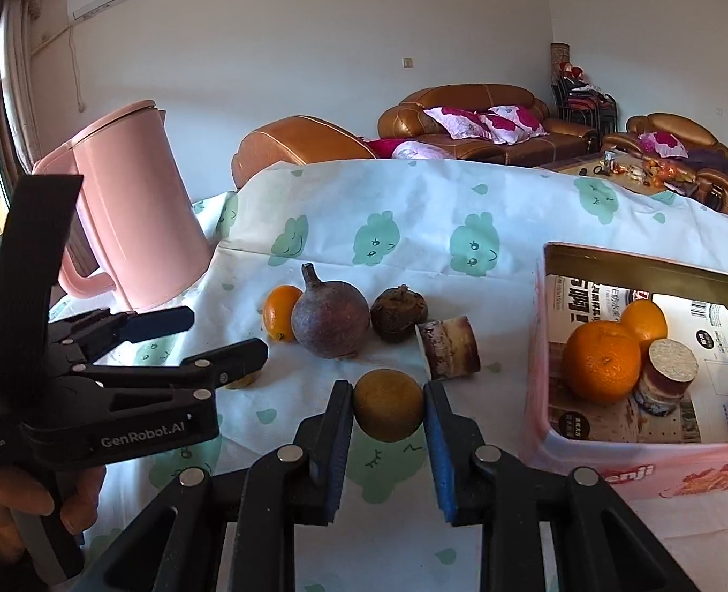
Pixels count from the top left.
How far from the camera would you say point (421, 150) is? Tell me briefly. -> Somewhere near 1.278 m.
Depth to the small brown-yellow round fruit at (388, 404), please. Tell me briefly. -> Roughly 0.107 m from the viewpoint.
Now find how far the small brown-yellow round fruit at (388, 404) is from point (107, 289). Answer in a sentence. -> I get 0.347 m.
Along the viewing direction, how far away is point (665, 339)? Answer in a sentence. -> I'd say 0.126 m.
